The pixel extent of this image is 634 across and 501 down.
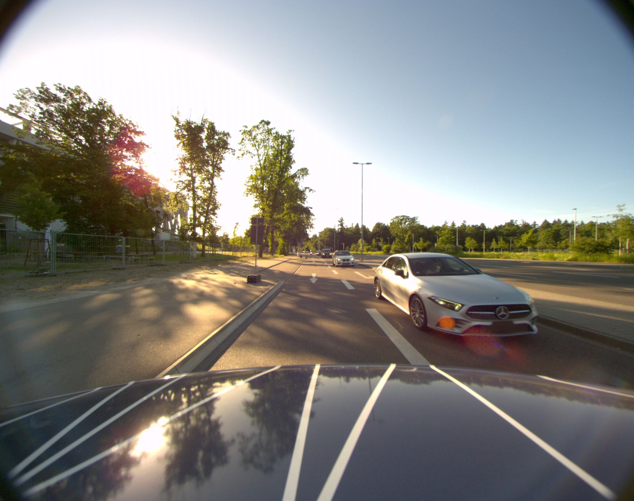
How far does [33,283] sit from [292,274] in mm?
11772

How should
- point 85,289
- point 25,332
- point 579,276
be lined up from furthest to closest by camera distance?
1. point 579,276
2. point 85,289
3. point 25,332

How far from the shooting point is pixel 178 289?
28.5 feet

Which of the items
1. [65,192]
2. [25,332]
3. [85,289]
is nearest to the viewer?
[25,332]

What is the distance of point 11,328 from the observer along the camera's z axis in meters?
4.30

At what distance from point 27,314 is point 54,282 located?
541 centimetres

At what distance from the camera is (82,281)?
31.5ft

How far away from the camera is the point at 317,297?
8.10 meters

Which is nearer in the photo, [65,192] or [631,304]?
[631,304]

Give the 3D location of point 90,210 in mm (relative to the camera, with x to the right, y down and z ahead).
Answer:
(-24995, -4678, 24398)

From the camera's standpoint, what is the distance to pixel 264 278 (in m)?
13.3

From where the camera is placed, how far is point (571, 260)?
22.1 metres

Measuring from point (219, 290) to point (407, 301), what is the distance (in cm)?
700

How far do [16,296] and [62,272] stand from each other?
23.9 feet

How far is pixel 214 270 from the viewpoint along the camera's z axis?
15.9 metres

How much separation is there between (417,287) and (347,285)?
600 centimetres

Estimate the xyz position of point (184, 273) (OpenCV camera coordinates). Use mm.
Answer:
(-8114, 1257, 13512)

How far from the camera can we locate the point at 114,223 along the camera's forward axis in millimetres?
25931

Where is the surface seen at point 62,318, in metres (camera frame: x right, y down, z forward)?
(-5.68, 1.45, 4.94)

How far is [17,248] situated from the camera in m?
31.7

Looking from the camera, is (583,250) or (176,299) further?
(583,250)

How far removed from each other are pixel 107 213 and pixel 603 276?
3945 centimetres

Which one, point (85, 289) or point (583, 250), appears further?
point (583, 250)
